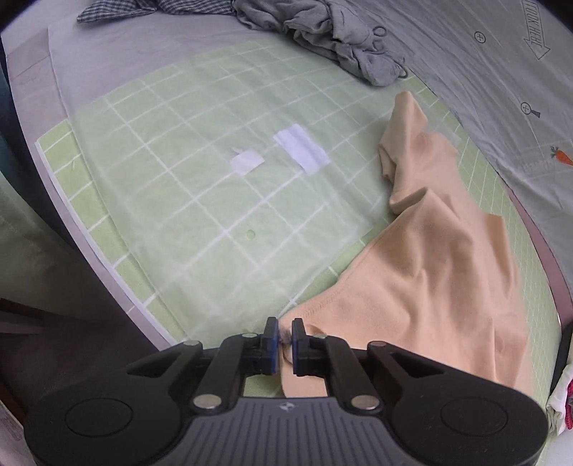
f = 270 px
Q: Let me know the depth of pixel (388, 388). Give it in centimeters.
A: 7.0 cm
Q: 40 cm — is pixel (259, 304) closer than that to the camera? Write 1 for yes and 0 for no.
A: 1
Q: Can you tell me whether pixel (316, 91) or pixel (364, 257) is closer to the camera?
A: Pixel (364, 257)
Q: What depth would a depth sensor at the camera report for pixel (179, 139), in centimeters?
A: 21.1 cm
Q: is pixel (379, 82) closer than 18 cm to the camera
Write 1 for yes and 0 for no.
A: 0
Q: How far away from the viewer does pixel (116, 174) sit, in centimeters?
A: 18.2 cm
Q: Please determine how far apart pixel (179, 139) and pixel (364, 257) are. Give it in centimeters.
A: 20.0 cm
